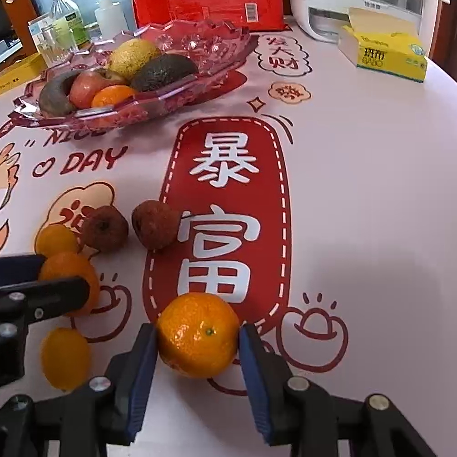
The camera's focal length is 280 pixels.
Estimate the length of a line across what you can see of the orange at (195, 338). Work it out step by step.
Physical size ≈ 3.8 cm
Edges: (192, 377), (200, 293)
Apparent size = √((200 - 192)² + (377 - 293)²) = 84 px
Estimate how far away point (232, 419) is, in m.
0.129
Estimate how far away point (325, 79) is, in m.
0.279
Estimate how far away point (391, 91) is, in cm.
26.0
